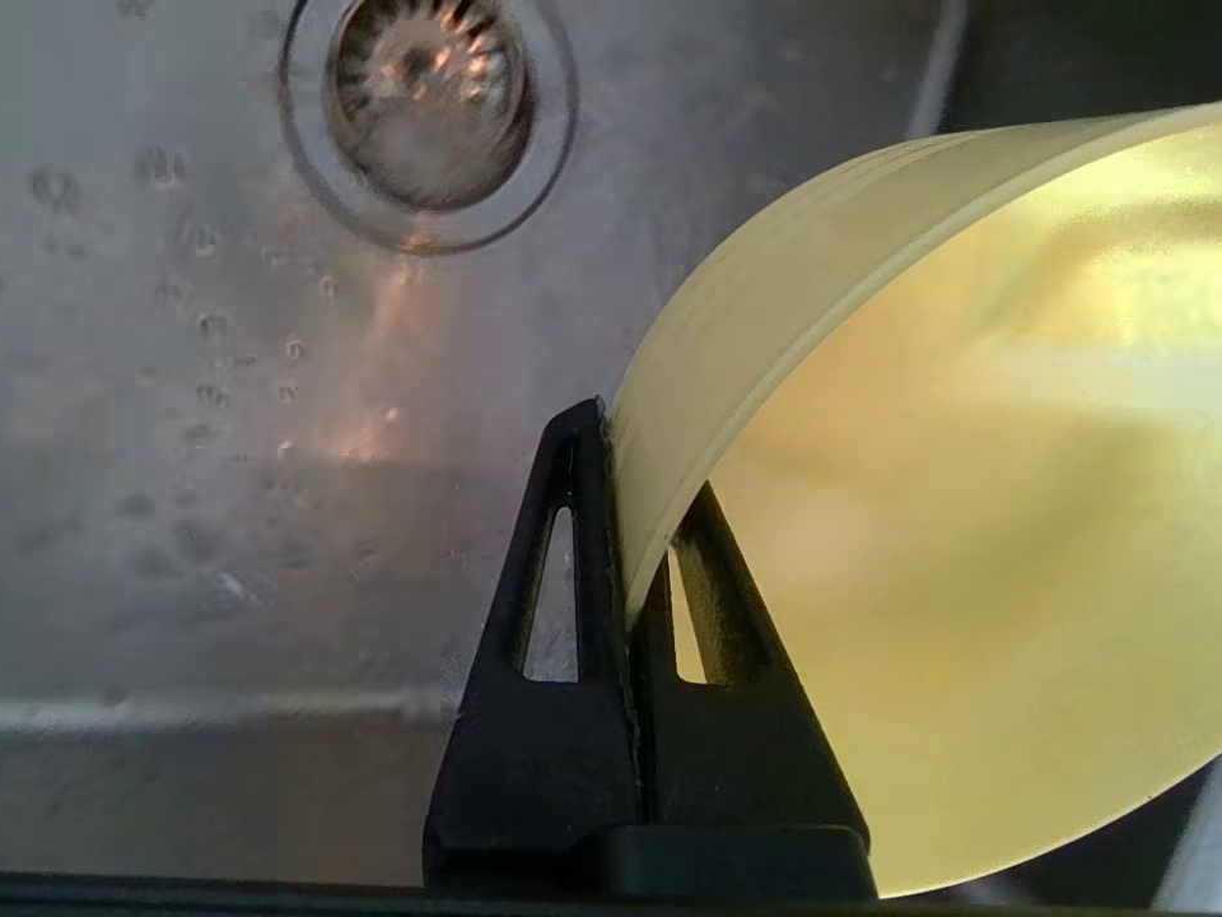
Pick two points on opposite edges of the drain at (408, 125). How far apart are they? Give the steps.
True size ≈ 12.0 cm
Endpoints: (285, 125), (570, 125)
Size in pixels = 570 − 285 = 285 px
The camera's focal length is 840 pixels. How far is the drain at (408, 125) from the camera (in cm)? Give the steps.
Depth = focal length × true size ÷ size in pixels = 840 × 12.0 ÷ 285 = 35.4 cm
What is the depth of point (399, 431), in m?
0.373
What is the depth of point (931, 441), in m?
0.159
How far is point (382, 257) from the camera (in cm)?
35.2
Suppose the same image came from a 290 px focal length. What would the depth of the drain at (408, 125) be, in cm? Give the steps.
Depth = focal length × true size ÷ size in pixels = 290 × 12.0 ÷ 285 = 12.2 cm
